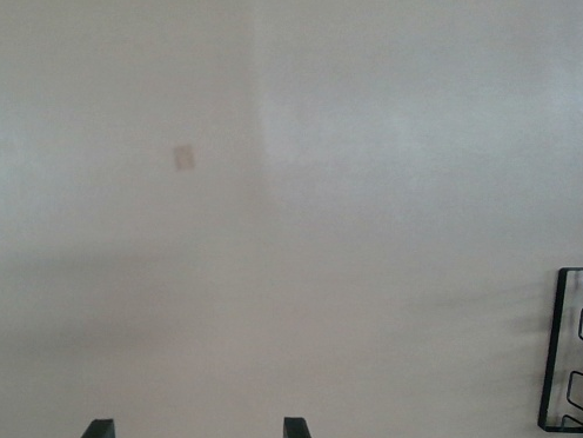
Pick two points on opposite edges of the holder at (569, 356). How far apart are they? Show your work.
Physical size ≈ 22.7 cm
Edge pixels: (568, 267), (568, 432)
Size in pixels = 432 - 267 = 165 px
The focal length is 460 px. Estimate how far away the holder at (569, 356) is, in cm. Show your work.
Depth = focal length · physical size / size in pixels = 460 · 22.7 / 165 = 63.3 cm
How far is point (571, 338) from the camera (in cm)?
60.1
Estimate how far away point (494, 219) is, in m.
0.576
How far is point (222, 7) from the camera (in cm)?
53.7
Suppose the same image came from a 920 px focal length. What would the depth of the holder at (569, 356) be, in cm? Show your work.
Depth = focal length · physical size / size in pixels = 920 · 22.7 / 165 = 126.6 cm
